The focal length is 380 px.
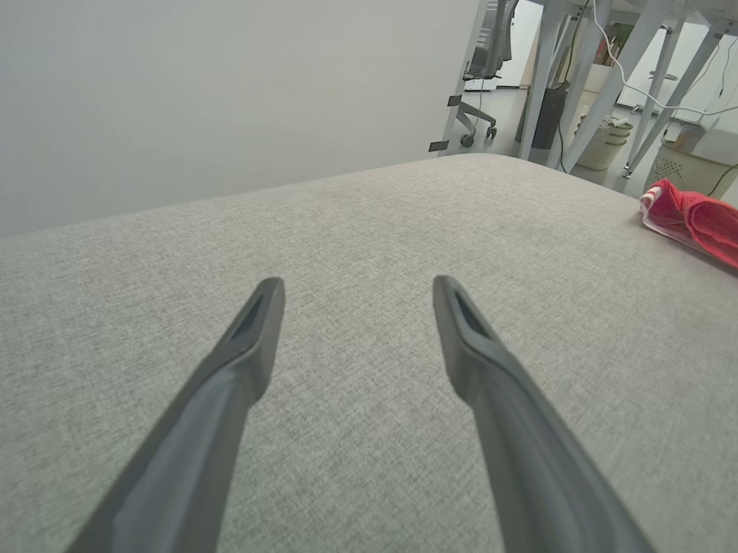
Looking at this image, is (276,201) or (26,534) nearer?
(26,534)

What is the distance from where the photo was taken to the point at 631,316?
0.227m

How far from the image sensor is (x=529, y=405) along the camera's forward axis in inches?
2.79

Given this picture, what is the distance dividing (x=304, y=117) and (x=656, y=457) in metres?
0.549

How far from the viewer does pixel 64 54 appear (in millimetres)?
329

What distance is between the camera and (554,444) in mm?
64

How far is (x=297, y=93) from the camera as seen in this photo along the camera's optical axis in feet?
1.708

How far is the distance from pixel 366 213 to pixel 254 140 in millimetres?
316

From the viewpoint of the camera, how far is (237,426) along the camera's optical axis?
7.2 centimetres

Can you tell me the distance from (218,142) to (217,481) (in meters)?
0.501

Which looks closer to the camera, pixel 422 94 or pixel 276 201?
pixel 276 201

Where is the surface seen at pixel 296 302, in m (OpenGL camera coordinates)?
(-0.035, -0.013, -0.180)

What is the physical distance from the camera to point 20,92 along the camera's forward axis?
1.052ft

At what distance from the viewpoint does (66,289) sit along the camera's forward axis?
0.530 ft

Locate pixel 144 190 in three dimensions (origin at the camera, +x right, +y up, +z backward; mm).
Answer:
(-283, 110, -448)

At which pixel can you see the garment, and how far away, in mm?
[736,231], 318 mm

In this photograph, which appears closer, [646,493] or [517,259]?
[646,493]
